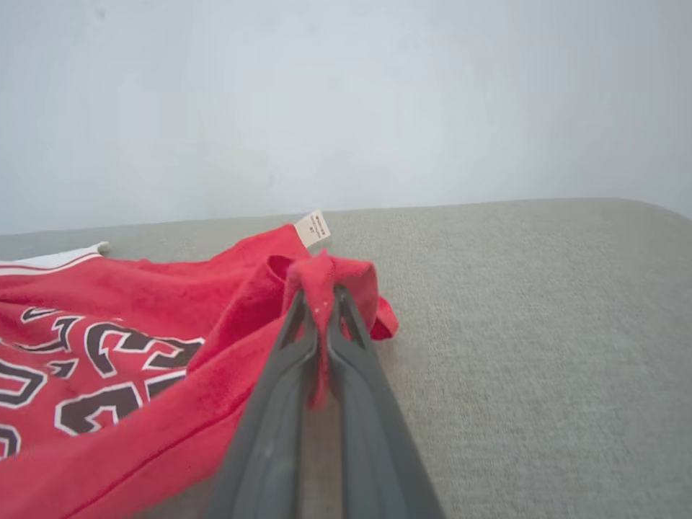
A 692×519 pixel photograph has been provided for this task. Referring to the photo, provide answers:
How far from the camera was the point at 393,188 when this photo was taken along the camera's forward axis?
571 millimetres

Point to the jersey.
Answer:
[249,327]

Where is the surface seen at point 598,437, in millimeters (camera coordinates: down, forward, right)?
(85, 160, 122)

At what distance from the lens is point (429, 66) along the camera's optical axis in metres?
0.489

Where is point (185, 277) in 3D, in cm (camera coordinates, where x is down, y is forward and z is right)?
(1.4, 25.9, -12.1)

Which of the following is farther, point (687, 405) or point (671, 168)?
point (671, 168)

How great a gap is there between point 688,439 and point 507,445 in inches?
3.40

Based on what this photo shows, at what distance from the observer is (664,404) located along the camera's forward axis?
0.565ft

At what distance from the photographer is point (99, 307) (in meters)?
0.254

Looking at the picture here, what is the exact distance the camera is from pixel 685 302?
0.237 m

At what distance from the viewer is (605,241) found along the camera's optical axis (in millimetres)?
316

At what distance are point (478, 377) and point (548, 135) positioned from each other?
1.510ft

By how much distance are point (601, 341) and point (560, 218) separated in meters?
0.188

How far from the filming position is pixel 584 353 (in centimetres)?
20.4

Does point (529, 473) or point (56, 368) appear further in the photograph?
point (56, 368)

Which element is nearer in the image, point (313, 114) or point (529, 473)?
point (529, 473)

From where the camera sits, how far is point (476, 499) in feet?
0.467

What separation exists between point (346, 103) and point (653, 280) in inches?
16.51
